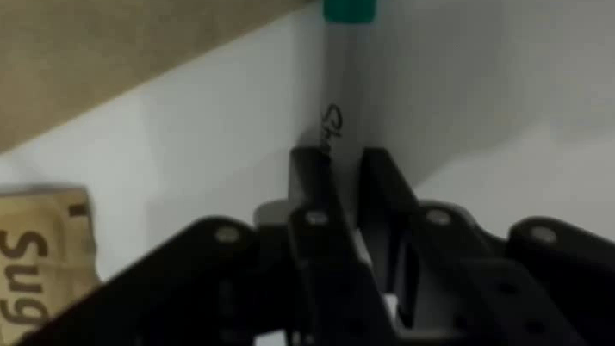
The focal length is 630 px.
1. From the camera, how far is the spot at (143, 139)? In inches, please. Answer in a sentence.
By my estimate, the spot at (143, 139) is 6.4 inches from the camera.
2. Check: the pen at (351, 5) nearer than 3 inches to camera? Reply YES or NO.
NO.
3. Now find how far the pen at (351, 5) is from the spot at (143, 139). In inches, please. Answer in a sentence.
The real-world distance between the spot at (143, 139) and the pen at (351, 5) is approximately 2.5 inches.
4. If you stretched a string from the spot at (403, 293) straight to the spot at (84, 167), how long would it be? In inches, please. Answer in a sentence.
Measured in 3D, the distance from the spot at (403, 293) to the spot at (84, 167) is 3.4 inches.
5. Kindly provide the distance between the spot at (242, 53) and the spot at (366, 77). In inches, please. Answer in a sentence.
distance from the spot at (242, 53) to the spot at (366, 77) is roughly 1.3 inches
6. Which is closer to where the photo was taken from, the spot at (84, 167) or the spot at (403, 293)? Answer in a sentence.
Depth-wise, of the spot at (84, 167) and the spot at (403, 293), the nearer is the spot at (403, 293).
